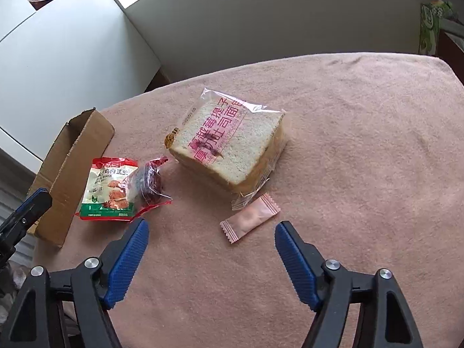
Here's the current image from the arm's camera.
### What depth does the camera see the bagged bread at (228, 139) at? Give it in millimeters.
about 182 millimeters

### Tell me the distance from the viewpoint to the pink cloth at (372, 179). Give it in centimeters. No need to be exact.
about 13 centimeters

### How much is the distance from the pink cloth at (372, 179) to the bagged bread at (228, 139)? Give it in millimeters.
about 136 millimeters

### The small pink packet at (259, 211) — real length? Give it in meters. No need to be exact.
about 0.05 meters

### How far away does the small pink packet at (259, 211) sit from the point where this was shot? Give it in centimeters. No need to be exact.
about 17 centimeters

